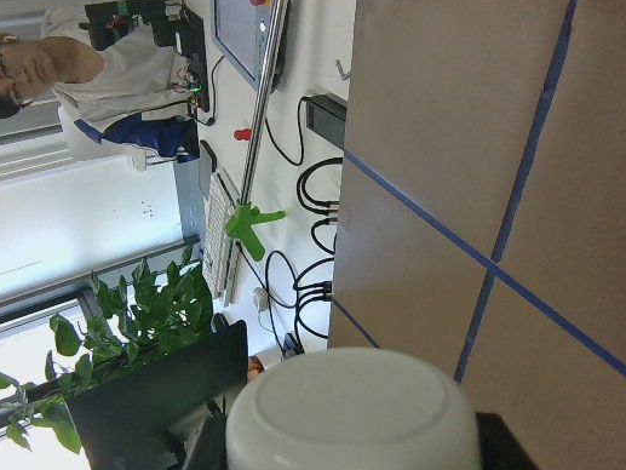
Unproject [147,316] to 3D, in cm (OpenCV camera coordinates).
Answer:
(-87.2, 43.0, 294.5)

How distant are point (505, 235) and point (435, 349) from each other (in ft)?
0.644

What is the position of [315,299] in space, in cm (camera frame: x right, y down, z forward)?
(0.4, 10.6, 91.3)

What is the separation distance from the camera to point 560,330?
47.0 cm

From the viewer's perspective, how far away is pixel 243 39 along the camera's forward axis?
0.908 meters

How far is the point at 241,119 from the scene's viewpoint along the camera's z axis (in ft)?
3.501

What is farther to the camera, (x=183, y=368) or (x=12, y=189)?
(x=12, y=189)

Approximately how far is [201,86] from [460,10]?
820mm

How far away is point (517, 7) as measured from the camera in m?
0.409

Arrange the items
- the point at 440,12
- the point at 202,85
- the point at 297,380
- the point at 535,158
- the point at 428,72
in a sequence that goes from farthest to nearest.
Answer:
the point at 202,85 > the point at 428,72 > the point at 440,12 > the point at 535,158 > the point at 297,380

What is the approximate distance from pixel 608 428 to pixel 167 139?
142.8 cm

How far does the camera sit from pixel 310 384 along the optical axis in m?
0.134

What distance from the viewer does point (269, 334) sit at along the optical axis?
4.310ft

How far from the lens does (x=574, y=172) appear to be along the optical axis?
41.2 centimetres

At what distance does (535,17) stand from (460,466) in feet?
1.223

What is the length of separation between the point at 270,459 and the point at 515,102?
39.5cm

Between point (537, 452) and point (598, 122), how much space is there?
330 mm

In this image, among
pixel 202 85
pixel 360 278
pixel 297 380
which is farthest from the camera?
pixel 202 85

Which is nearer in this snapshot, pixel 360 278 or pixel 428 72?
pixel 428 72

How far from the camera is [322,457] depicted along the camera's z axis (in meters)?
0.109

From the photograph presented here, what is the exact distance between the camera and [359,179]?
660mm

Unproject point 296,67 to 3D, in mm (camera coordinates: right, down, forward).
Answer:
(-25, -252, 841)
